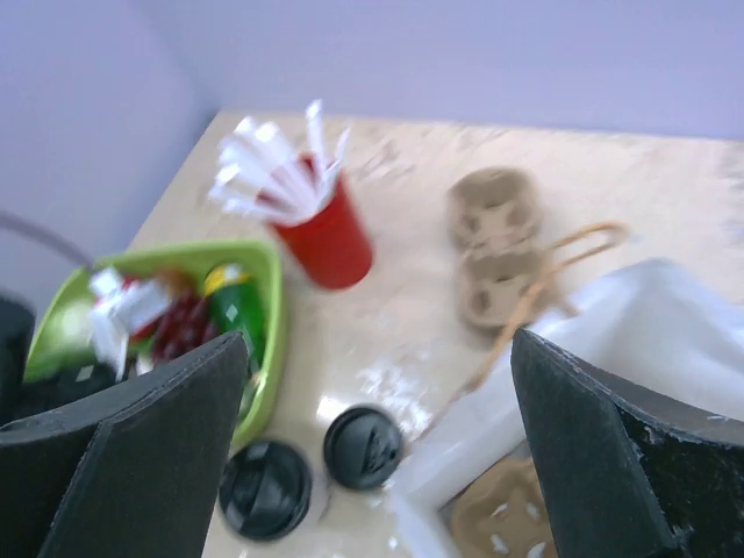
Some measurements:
**How much lateral travel brings the tool tip in line with the lid at x=363, y=446? Roughly is fine.**
2 cm to the left

**What forward distance along the gripper's pointing direction separates the fingertips from the lid at x=363, y=446? Roughly is fine.**
Around 11 cm

